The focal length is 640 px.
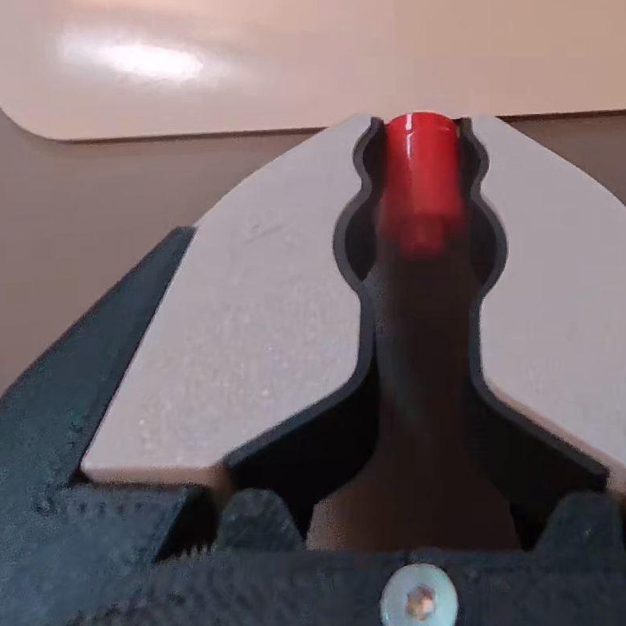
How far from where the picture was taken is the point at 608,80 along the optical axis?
0.127 metres

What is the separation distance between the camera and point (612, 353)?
0.241 ft

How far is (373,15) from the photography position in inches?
5.42

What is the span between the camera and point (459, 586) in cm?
5.6

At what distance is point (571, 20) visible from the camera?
12.7cm

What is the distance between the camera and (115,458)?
0.241 ft
